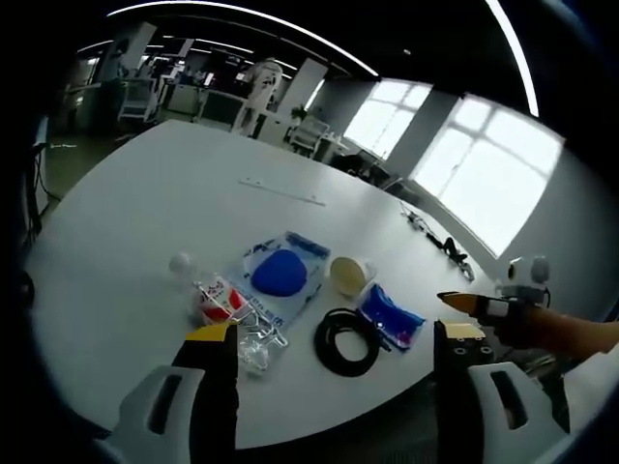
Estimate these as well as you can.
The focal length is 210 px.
Looking at the blue-lidded tray at pixel column 281, row 275 and the spot at column 252, row 238, the one further back is the spot at column 252, row 238.
The Euclidean distance from the blue-lidded tray at pixel column 281, row 275 to the pale cup at pixel column 350, row 275 measures 12.1 cm.
Between the pale cup at pixel column 350, row 275 and the spot at column 177, row 245, the lens is nearest to the spot at column 177, row 245.
